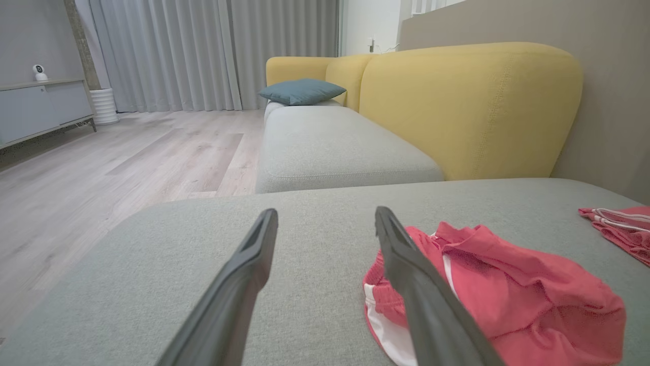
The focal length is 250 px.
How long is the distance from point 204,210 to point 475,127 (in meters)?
0.706

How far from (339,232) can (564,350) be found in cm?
25.6

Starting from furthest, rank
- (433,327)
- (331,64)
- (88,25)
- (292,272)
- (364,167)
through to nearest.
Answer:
1. (88,25)
2. (331,64)
3. (364,167)
4. (292,272)
5. (433,327)

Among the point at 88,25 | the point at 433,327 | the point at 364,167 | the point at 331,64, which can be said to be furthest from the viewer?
the point at 88,25

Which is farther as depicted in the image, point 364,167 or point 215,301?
point 364,167

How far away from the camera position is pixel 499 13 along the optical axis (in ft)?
2.971

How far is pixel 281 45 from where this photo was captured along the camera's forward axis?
10.920 ft

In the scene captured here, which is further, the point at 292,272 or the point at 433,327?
the point at 292,272

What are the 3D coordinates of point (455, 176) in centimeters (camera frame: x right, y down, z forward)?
(40.6, -5.4, 76.4)

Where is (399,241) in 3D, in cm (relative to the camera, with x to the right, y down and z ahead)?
(2.6, 1.6, 8.6)

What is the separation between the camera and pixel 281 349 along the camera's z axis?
220mm

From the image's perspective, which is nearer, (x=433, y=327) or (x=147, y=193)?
(x=433, y=327)

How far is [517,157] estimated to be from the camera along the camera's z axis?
2.236ft

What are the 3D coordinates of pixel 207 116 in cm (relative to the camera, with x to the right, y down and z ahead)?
(-146.6, -96.6, 307.0)

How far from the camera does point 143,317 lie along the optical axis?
0.805ft

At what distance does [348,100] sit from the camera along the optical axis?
184.0 centimetres

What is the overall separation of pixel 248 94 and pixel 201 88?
2.039ft

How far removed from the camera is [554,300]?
188mm

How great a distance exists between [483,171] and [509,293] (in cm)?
60.1

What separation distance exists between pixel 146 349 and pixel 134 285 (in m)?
0.096

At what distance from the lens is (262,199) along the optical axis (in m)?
0.476

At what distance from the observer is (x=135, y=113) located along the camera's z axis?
3269 mm

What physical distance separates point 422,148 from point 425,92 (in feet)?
0.658
